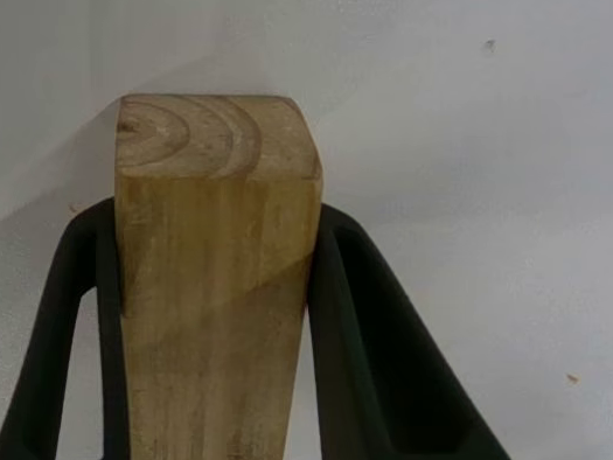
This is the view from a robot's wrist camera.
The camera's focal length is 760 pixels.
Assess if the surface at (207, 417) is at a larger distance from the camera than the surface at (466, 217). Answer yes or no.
No.
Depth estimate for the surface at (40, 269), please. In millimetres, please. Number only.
139
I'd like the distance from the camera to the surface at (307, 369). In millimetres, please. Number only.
155
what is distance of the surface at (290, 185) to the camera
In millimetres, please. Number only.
103
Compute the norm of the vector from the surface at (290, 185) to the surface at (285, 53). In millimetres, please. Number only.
35
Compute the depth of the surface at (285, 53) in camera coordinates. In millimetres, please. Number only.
129
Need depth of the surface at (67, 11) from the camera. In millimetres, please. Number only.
116
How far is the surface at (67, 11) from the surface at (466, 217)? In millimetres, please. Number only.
86
